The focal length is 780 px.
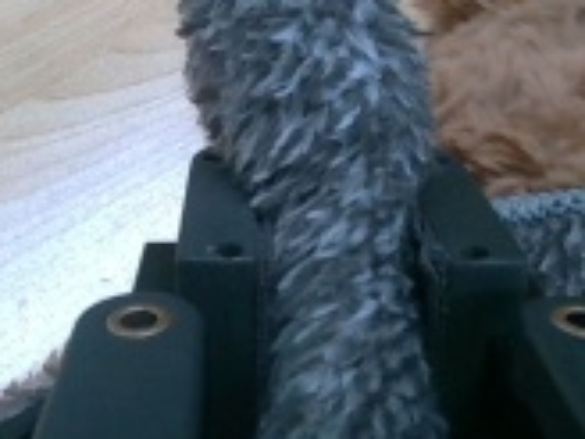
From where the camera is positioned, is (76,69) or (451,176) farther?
(76,69)

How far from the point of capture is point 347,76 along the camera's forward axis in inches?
3.95

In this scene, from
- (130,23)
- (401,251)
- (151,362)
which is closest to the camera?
(151,362)

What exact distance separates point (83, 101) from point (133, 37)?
0.03 meters

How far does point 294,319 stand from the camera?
87mm

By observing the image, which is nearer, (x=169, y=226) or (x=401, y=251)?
(x=401, y=251)

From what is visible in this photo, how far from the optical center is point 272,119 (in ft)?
0.32

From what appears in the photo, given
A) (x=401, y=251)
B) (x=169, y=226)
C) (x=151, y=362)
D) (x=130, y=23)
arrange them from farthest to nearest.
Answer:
(x=130, y=23), (x=169, y=226), (x=401, y=251), (x=151, y=362)

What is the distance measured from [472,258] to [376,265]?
0.43 inches

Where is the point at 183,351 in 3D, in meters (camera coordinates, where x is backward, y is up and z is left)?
(-0.072, -0.012, 0.010)

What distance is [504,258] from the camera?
0.274 ft

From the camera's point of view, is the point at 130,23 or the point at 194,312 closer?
the point at 194,312

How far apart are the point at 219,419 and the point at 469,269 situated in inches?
1.23

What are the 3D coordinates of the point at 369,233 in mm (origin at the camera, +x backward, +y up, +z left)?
(-92, -2, -9)

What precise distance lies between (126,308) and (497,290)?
0.04 metres

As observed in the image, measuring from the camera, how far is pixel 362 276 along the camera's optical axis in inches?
3.47

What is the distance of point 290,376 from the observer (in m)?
0.08

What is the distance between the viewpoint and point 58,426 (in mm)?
62

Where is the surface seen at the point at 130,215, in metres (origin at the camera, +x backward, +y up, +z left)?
(-0.209, 0.001, 0.044)

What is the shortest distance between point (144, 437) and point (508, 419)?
38 millimetres

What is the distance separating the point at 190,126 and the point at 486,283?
0.522 ft

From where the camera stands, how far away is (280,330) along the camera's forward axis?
8.7 cm

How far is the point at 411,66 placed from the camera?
107 millimetres
